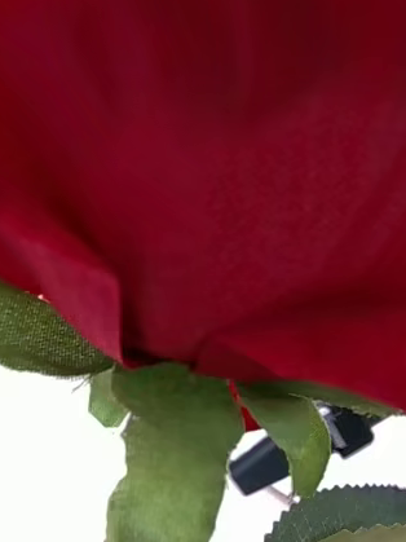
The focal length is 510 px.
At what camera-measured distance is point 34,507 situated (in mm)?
455

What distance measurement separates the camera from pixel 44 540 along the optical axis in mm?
428

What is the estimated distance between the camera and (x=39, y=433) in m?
0.539

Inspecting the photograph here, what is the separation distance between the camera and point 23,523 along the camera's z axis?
1.432 feet

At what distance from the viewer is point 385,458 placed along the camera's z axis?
2.237 ft

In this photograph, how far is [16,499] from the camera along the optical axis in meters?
0.456

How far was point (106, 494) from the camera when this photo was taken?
49.5 cm

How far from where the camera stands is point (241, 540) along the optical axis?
0.493 meters

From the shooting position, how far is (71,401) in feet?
1.976
